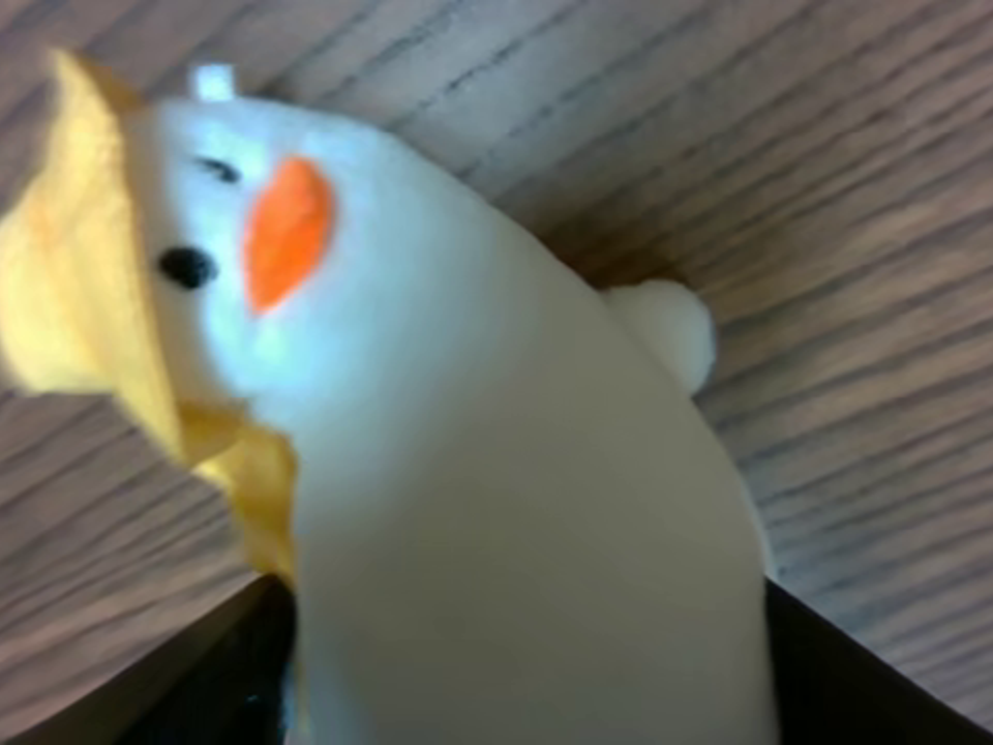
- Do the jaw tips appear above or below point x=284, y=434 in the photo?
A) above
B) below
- B)
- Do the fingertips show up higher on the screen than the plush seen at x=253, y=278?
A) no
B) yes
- A)
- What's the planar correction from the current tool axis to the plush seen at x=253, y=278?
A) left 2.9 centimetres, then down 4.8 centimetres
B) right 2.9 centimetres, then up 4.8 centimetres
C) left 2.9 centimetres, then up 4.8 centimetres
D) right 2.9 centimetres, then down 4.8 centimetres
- C)
